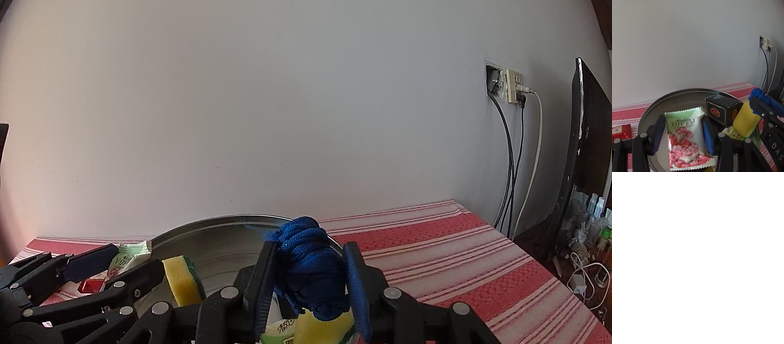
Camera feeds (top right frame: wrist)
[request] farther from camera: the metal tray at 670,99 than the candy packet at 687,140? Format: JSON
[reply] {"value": true}
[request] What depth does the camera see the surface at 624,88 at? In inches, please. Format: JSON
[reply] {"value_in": 10.5}
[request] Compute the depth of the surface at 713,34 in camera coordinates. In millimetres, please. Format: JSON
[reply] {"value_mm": 323}
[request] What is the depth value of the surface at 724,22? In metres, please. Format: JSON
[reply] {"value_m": 0.316}
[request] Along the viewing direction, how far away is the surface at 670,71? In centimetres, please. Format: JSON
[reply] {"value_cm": 32.0}
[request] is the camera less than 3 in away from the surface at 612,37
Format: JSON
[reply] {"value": false}
